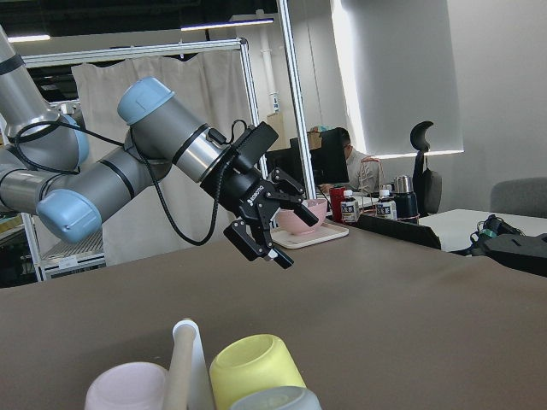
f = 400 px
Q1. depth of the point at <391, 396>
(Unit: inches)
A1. Roughly 18.0 in.

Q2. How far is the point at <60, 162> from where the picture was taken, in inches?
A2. Roughly 26.3 in.

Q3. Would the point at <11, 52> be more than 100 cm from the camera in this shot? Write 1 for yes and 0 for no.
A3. 0

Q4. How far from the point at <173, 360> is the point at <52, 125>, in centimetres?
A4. Roughly 53.7 cm.

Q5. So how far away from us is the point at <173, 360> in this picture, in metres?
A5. Roughly 0.263 m.

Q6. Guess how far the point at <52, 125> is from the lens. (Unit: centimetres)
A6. Roughly 64.6 cm.

